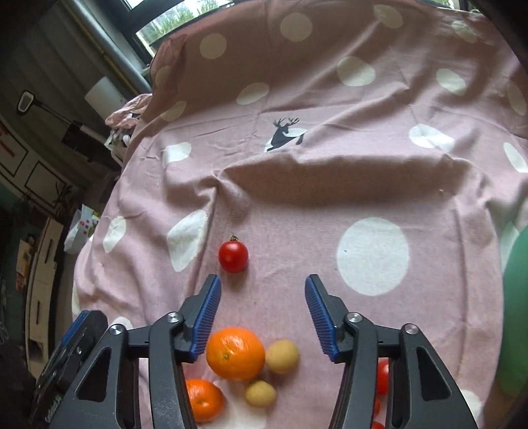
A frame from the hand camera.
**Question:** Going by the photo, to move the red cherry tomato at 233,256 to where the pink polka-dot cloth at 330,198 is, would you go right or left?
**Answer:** Right

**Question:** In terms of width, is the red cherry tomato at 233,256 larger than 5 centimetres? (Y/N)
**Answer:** N

